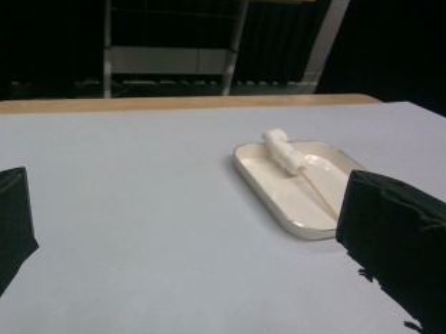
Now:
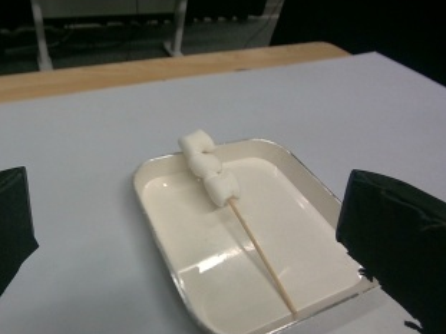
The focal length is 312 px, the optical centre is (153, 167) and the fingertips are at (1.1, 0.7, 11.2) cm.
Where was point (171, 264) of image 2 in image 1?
[272, 201]
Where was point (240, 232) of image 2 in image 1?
[308, 190]
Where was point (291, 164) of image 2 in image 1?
[342, 158]
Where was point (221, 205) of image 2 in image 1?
[294, 172]
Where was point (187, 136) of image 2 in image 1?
[269, 131]
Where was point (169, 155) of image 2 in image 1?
[255, 144]
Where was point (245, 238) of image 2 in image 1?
[312, 194]
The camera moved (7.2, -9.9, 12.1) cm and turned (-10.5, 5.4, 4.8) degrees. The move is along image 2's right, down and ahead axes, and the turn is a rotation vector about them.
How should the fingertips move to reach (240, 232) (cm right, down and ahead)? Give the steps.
Same point in image 1: (308, 190)
Lens distortion: small
Without the rotation = (308, 190) rotated by (10.5, -5.4, -4.8) degrees = (273, 121)
Shift in y = 121 - 232 = -111 px
Pixels from centre = 121 - 167 = -46 px
Depth = (focal length × move down - pixels from centre × move ahead) / shift = (312 × (-9.9) - (-46) × 12.1) / (-111) = (-3088.8 - (-556.6)) / (-111) = -2532.2 / (-111) = 22.8 cm
Right of the camera = (x - centre x) × depth / focal length = (240 - 153) × 22.8 / 312 = 6.4 cm
Down from the camera = (y - centre y) × depth / focal length = (232 - 167) × 22.8 / 312 = 4.8 cm
Offset = (right, down, depth) - fingertips = (6.4, 4.8, 22.8) - (1.1, 0.7, 11.2) = (5.3, 4.1, 11.6) cm
Between the fingers? no
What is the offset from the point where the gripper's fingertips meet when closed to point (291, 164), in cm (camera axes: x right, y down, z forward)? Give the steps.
Same point in image 1: (342, 158)
Lens distortion: small
Without the rotation = (342, 158) rotated by (10.5, -5.4, -4.8) degrees = (304, 87)
Shift in y = 87 - 164 = -77 px
Pixels from centre = 87 - 167 = -80 px
Depth = (focal length × move down - pixels from centre × move ahead) / shift = (312 × (-9.9) - (-80) × 12.1) / (-77) = (-3088.8 - (-968)) / (-77) = -2120.8 / (-77) = 27.5 cm
Right of the camera = (x - centre x) × depth / focal length = (291 - 153) × 27.5 / 312 = 12.2 cm
Down from the camera = (y - centre y) × depth / focal length = (164 - 167) × 27.5 / 312 = -0.3 cm
Offset = (right, down, depth) - fingertips = (12.2, -0.3, 27.5) - (1.1, 0.7, 11.2) = (11.1, -1.0, 16.3) cm
Between the fingers? no
